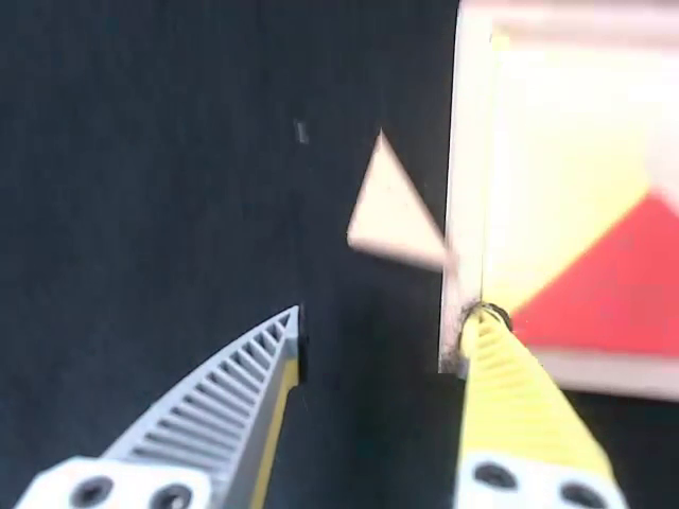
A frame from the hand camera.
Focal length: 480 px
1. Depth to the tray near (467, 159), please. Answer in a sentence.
Measured from the camera, the tray near (467, 159) is 15.2 centimetres away.
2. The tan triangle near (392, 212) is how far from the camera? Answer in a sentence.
Judging by eye, the tan triangle near (392, 212) is 15.4 centimetres from the camera.
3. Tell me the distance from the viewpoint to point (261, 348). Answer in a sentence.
Point (261, 348) has a depth from the camera of 11.0 centimetres.
